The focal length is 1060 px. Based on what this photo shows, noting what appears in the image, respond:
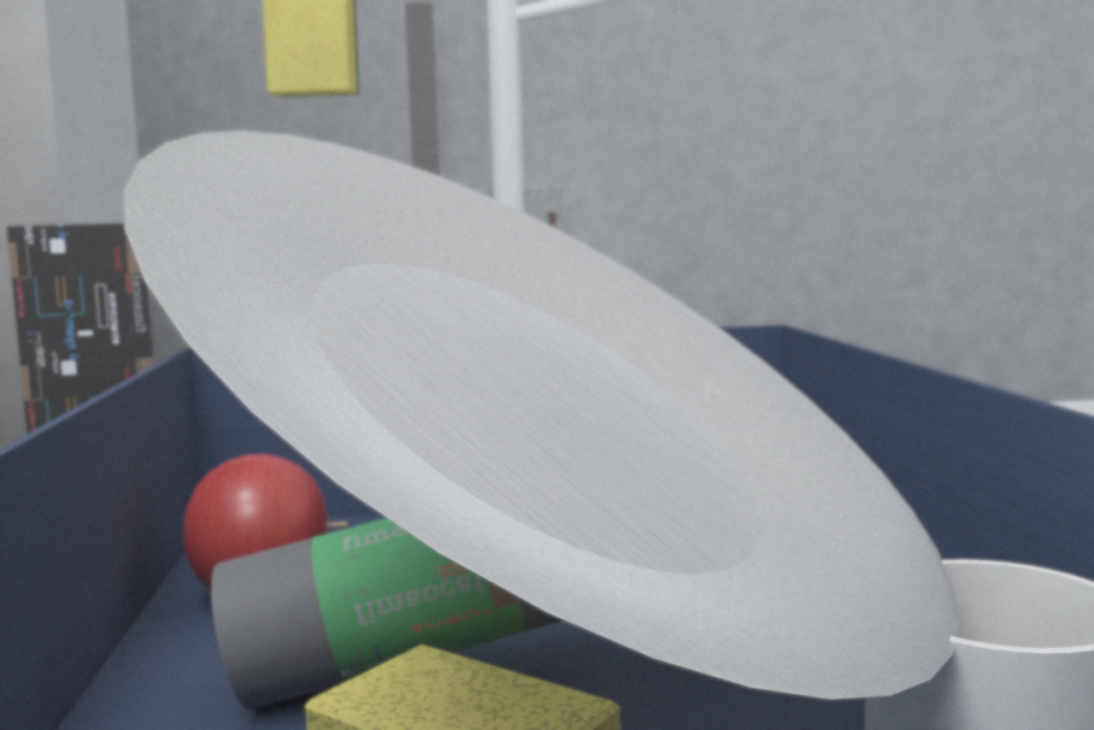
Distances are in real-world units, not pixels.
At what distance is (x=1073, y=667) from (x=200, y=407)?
54.9cm

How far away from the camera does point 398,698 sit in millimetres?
366

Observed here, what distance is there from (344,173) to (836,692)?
24.4 centimetres

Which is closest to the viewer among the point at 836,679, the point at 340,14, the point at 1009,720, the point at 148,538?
the point at 836,679

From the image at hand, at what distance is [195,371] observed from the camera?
26.81 inches

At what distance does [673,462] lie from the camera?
1.101 feet

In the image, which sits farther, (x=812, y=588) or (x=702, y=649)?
(x=812, y=588)

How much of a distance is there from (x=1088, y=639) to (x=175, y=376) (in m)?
0.504

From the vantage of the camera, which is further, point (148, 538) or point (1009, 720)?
point (148, 538)

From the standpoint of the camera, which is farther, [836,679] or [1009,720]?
[1009,720]

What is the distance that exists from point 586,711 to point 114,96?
1835mm

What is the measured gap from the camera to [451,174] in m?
3.650

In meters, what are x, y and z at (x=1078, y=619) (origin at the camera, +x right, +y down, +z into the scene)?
(0.162, 0.078, 0.323)

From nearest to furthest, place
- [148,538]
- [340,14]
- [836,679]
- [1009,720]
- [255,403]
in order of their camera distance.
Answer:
1. [255,403]
2. [836,679]
3. [1009,720]
4. [148,538]
5. [340,14]

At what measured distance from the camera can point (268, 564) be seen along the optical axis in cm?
42.0

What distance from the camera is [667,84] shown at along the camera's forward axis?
133.74 inches

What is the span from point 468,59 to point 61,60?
2087 millimetres

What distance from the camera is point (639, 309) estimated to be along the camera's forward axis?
0.426 meters

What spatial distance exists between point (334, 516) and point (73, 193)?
46.48 inches

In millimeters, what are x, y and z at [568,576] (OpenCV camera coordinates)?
(5, 46, 228)

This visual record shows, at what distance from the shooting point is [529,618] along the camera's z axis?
0.424 metres

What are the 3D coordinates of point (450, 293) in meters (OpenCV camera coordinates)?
(-0.033, -0.025, 0.365)

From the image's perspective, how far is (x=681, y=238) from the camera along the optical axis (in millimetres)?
3454
